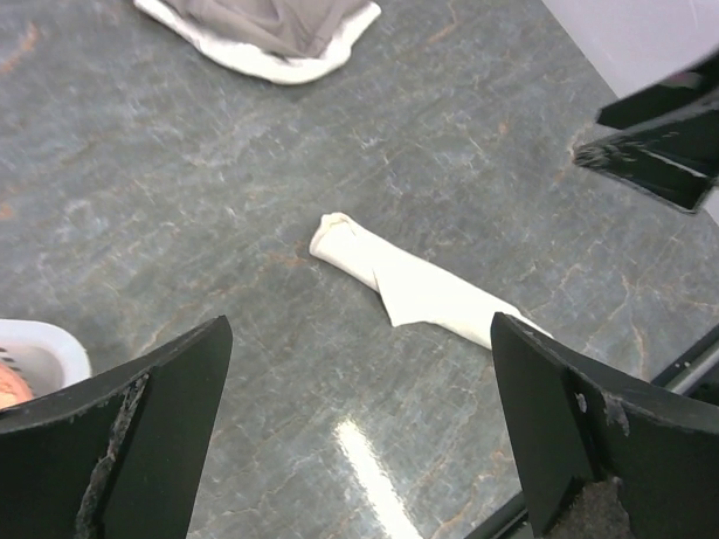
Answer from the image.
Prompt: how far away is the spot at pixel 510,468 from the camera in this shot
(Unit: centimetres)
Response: 43.9 centimeters

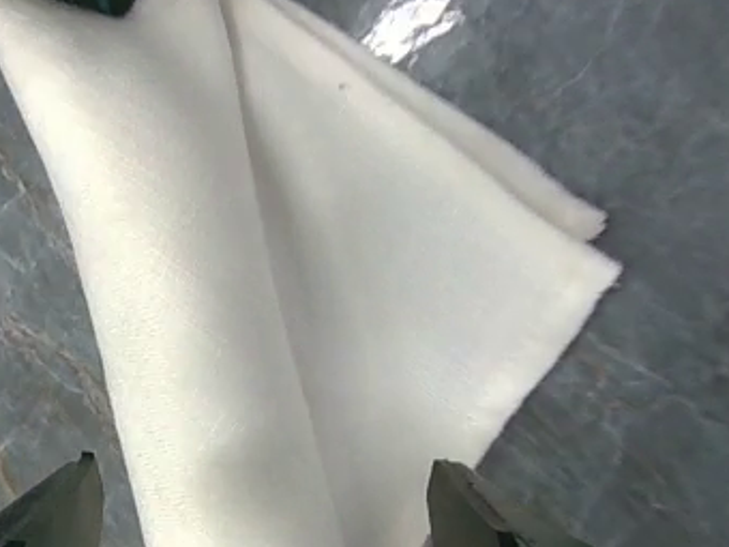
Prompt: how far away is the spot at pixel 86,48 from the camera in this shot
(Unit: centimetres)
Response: 19.0 centimeters

